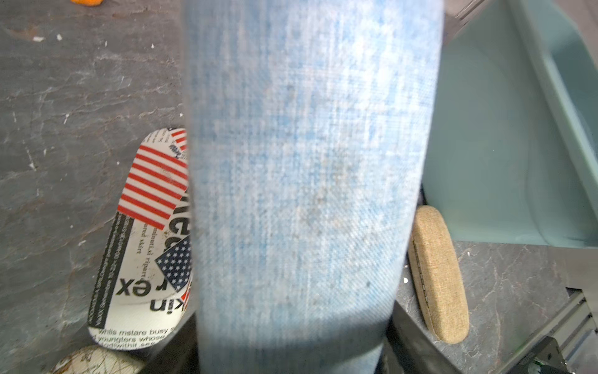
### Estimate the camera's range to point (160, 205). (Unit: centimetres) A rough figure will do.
16 cm.

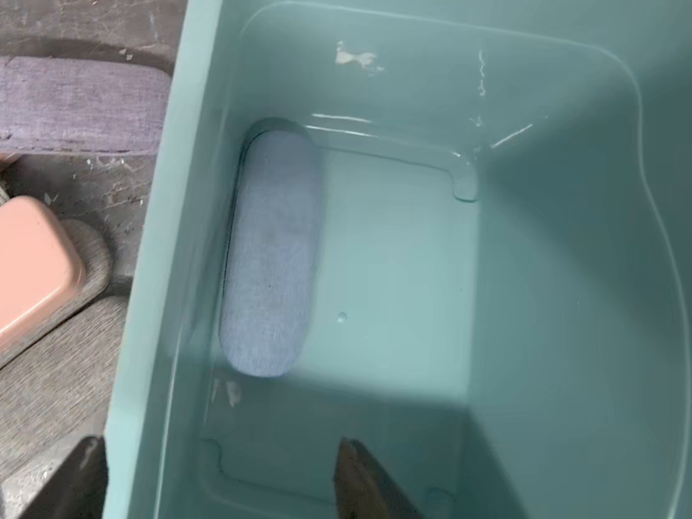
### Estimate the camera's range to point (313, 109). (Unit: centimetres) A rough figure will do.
30 cm.

